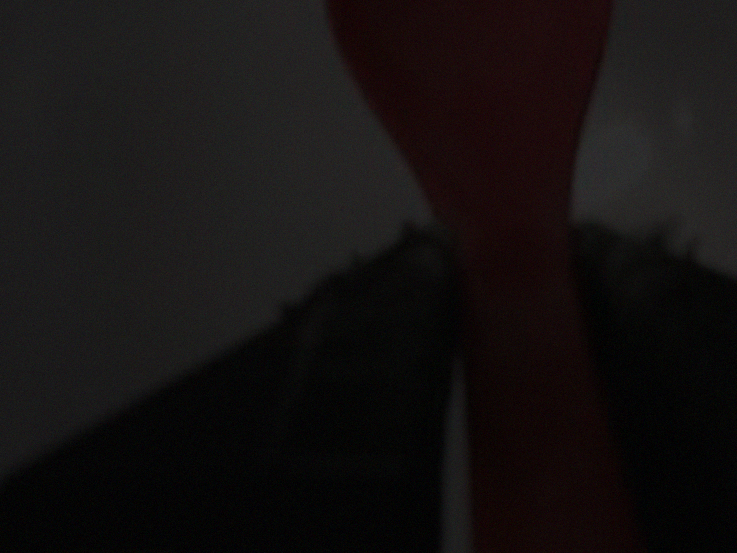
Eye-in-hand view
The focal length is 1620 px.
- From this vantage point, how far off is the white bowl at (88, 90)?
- 258 millimeters or so.
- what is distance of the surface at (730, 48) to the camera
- Roughly 244 millimeters from the viewpoint.
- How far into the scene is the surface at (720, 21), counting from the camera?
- Approximately 244 millimeters.
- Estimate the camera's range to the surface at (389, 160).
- About 265 millimeters.
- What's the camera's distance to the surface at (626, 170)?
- About 256 millimeters from the camera.
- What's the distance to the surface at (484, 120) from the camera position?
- 174 millimeters, roughly.
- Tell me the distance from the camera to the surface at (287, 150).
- Around 267 millimeters.
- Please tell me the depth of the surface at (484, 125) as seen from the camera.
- Approximately 174 millimeters.
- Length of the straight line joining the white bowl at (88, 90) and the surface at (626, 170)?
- It's about 87 millimeters.
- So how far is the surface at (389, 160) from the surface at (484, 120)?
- Straight line: 91 millimeters.
